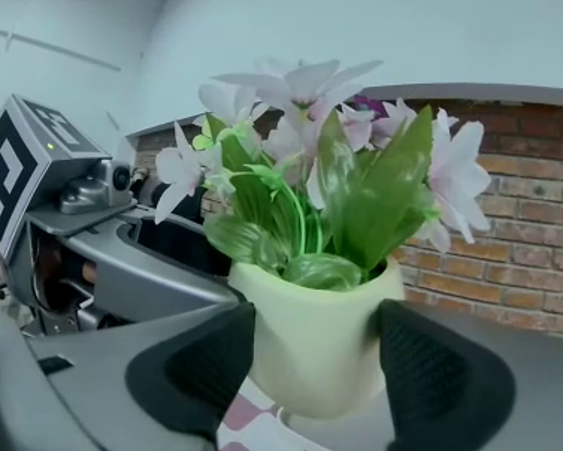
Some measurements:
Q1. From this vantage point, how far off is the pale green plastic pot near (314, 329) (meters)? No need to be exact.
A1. 0.09 meters

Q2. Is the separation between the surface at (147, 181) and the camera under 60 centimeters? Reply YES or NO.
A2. NO

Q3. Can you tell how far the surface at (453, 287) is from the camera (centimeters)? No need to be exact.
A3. 51 centimeters

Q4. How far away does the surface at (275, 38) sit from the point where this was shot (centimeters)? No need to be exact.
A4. 67 centimeters

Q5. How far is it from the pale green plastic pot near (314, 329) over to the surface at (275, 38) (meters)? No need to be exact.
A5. 0.93 meters

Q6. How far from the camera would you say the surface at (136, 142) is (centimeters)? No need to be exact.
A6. 205 centimeters

